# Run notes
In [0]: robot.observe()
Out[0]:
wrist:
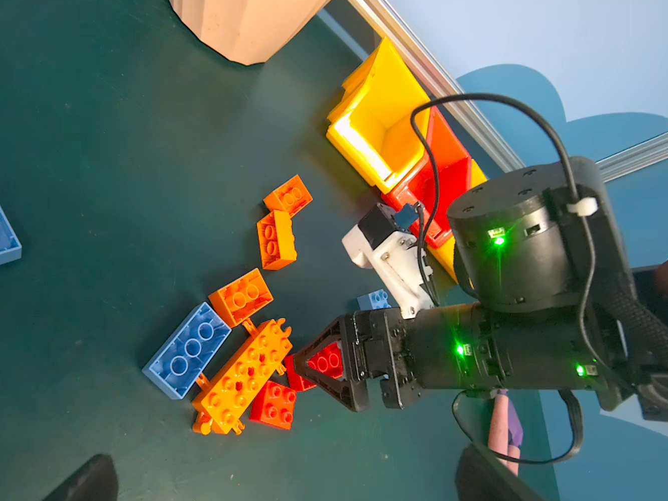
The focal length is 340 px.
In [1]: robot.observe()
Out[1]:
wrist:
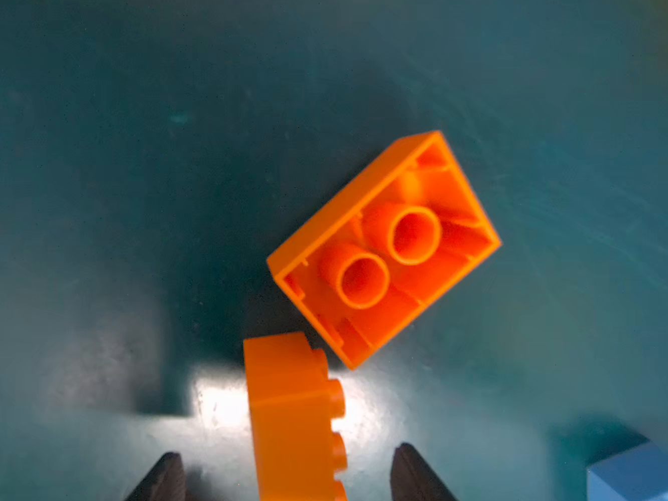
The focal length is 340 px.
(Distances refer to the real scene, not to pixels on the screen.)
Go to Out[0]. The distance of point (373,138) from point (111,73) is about 15.1 inches.
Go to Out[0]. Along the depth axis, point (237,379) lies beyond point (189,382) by 1.4 inches.
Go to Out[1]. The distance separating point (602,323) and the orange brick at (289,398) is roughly 5.1 inches.
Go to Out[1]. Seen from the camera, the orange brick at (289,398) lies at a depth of 3.1 inches.
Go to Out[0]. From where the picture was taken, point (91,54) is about 10.6 inches away.
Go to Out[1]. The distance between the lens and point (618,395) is 6.1 inches.
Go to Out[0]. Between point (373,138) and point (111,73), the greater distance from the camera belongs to point (373,138).
